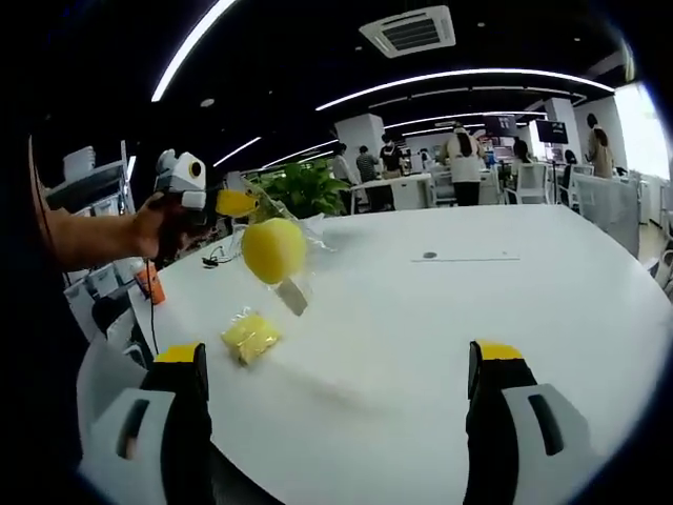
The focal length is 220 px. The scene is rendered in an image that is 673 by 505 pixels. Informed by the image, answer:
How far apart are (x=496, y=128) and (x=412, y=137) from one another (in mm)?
3990

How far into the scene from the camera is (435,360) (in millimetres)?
256

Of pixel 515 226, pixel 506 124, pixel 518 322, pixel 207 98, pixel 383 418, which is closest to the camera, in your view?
pixel 383 418

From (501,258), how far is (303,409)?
0.53 m

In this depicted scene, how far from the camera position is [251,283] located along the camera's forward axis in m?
0.66

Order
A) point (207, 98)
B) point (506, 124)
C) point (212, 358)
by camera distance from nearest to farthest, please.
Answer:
1. point (212, 358)
2. point (506, 124)
3. point (207, 98)

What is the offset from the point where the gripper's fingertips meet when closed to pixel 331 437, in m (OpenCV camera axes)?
(-0.019, 0.158, 0.055)

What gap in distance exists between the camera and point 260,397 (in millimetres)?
252

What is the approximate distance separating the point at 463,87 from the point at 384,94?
1876 mm

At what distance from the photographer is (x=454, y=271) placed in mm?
452

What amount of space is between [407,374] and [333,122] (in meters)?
6.30

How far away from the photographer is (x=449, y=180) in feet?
9.02

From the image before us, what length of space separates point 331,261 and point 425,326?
1.328 ft

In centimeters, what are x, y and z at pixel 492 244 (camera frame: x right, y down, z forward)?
(43.7, -1.0, 51.8)

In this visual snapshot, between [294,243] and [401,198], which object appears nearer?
[294,243]

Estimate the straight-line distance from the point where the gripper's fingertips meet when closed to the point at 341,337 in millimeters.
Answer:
248

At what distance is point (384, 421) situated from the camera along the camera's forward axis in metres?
0.19

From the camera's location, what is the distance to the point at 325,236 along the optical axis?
0.98 meters

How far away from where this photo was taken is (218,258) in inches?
41.79

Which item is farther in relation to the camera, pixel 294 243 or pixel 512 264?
pixel 512 264

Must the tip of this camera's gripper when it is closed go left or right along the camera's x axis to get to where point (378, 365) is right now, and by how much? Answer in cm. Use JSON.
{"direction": "right", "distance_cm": 4.4}

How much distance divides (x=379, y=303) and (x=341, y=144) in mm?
5992

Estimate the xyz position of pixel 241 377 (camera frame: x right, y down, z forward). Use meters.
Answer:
(-0.159, 0.212, 0.294)

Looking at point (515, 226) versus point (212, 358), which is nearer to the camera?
point (212, 358)

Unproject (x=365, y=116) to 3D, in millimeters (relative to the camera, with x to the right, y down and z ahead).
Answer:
(707, -3454, 5042)

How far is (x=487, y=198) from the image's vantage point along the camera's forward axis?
241.9cm

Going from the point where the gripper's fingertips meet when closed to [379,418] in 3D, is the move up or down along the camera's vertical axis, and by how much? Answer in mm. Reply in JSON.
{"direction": "down", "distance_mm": 141}
